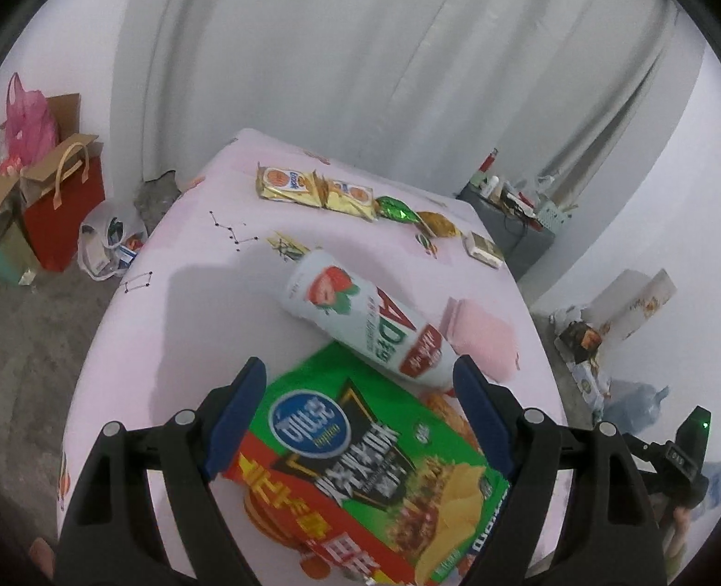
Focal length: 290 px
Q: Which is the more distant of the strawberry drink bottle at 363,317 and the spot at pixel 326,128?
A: The spot at pixel 326,128.
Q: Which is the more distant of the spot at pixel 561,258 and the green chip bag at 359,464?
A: The spot at pixel 561,258.
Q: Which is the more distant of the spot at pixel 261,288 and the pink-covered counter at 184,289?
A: The spot at pixel 261,288.
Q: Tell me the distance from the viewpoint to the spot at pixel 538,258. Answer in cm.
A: Roughly 127.2cm.
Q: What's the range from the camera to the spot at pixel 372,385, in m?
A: Roughly 0.233m.
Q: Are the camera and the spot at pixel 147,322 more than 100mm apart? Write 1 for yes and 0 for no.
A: 1
